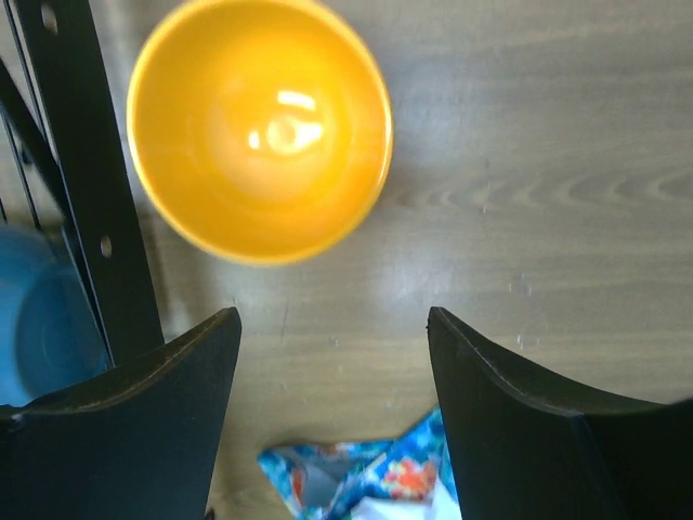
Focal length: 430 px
| closer to fingertips, the blue bowl near column 51, row 343 vs the floral cloth near column 321, row 481 | blue bowl |
| the orange-yellow bowl near column 261, row 116 left/right from fingers (millimetres) | 37 to the left |
| depth at the orange-yellow bowl near column 261, row 116 (millimetres) | 212 |
